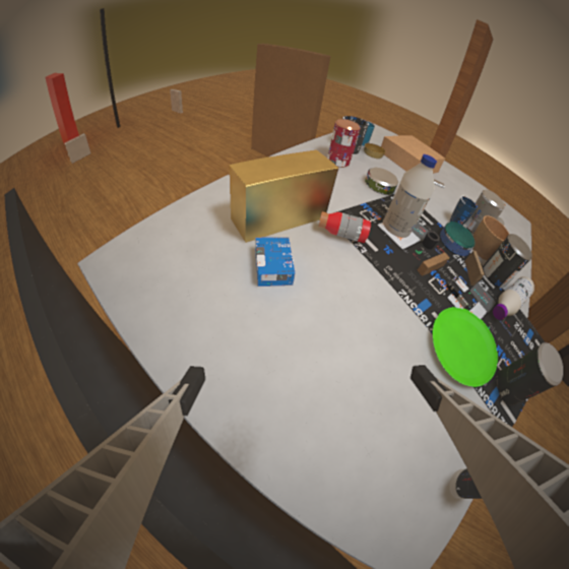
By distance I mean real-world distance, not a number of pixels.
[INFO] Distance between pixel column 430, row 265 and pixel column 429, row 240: 8 centimeters
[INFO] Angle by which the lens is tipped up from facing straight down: 36 deg
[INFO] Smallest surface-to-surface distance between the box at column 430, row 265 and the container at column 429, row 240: 3 centimeters
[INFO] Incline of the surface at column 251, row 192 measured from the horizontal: 90 deg
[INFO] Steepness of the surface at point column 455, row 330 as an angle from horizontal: 0 deg
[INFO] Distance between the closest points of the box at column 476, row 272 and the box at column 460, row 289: 4 centimeters
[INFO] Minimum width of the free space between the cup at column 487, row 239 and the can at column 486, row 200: 1 centimeter
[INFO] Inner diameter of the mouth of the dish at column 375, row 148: 7 centimeters
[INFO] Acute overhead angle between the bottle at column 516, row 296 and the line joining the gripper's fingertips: 27 deg
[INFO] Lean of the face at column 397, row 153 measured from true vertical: 1 deg
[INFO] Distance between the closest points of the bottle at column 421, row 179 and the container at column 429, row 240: 3 centimeters
